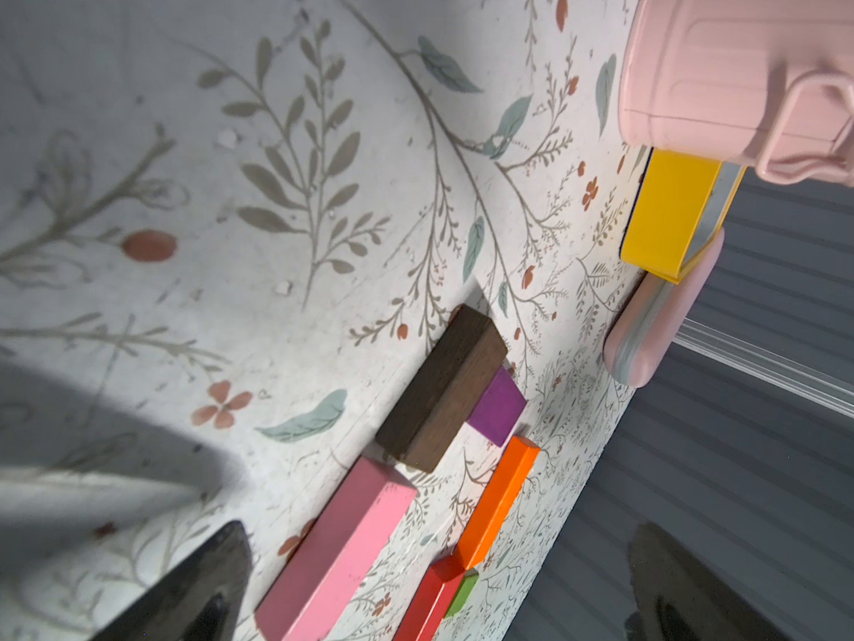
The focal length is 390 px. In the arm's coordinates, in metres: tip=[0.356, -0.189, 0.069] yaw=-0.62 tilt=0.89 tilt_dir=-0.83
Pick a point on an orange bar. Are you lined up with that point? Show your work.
Orange bar: pixel (476, 540)
Where the gripper would land, going straight down: (322, 433)
Error right in the image ~ 0.079 m
Error up in the image ~ -0.169 m
Image right, in the arm's axes = (cos(yaw), sin(yaw)) = (cos(-0.62), sin(-0.62)) = (0.814, -0.581)
Image up, in the arm's axes = (-sin(yaw), cos(yaw)) = (0.581, 0.814)
Move = error right * image right + error up * image up = 0.079 * (0.814, -0.581) + (-0.169) * (0.581, 0.814) = (-0.034, -0.183) m
Target = tip + move = (0.356, -0.189) + (-0.034, -0.183) = (0.322, -0.372) m
Distance to move = sqrt((-0.034)**2 + (-0.183)**2) = 0.186 m
Lined up (within 0.02 m)? 0.186 >= 0.02, so no
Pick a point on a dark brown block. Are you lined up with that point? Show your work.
Dark brown block: pixel (438, 401)
Where the gripper would land, going straight down: (322, 433)
Error right in the image ~ 0.038 m
Error up in the image ~ -0.007 m, ignoring height (the point only appears above the landing spot because of the viewpoint)
Image right, in the arm's axes = (cos(yaw), sin(yaw)) = (cos(-0.62), sin(-0.62)) = (0.814, -0.581)
Image up, in the arm's axes = (-sin(yaw), cos(yaw)) = (0.581, 0.814)
Move = error right * image right + error up * image up = 0.038 * (0.814, -0.581) + (-0.007) * (0.581, 0.814) = (0.027, -0.028) m
Target = tip + move = (0.356, -0.189) + (0.027, -0.028) = (0.383, -0.217) m
Distance to move = sqrt(0.027**2 + (-0.028)**2) = 0.039 m
Lined up (within 0.02 m)? 0.039 >= 0.02, so no
